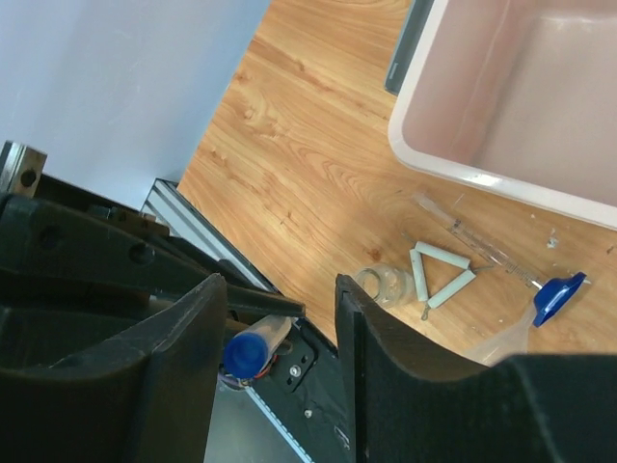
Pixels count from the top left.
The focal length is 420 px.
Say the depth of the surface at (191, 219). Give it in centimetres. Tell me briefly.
The z-distance from the camera to the surface at (191, 219) is 63.8 centimetres.

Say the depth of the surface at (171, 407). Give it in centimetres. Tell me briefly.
The z-distance from the camera to the surface at (171, 407) is 7.8 centimetres.

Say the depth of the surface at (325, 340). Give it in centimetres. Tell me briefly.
The z-distance from the camera to the surface at (325, 340) is 50.0 centimetres.

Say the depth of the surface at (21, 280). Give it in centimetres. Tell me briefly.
The z-distance from the camera to the surface at (21, 280) is 13.0 centimetres.

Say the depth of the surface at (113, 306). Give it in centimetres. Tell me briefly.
The z-distance from the camera to the surface at (113, 306) is 15.1 centimetres.

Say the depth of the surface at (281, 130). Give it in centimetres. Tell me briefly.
The z-distance from the camera to the surface at (281, 130) is 56.1 centimetres.

